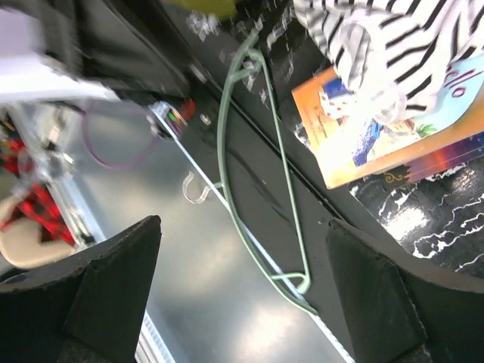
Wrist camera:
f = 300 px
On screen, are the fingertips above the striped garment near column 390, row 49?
No.

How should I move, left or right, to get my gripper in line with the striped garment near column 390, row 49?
Right.

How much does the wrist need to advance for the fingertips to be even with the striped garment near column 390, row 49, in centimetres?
17.8 centimetres.

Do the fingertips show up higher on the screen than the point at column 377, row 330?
Yes.

